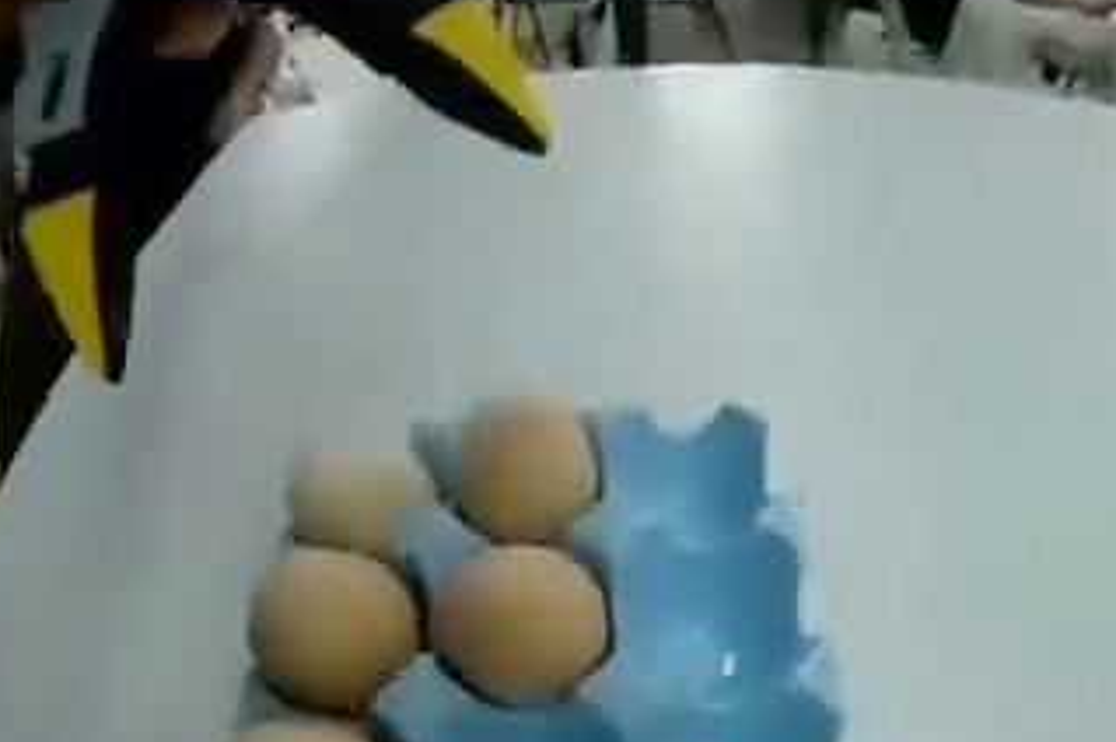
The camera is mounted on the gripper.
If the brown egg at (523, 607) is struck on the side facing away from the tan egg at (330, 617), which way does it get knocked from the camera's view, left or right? Left.
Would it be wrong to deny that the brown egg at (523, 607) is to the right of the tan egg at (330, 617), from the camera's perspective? Yes.
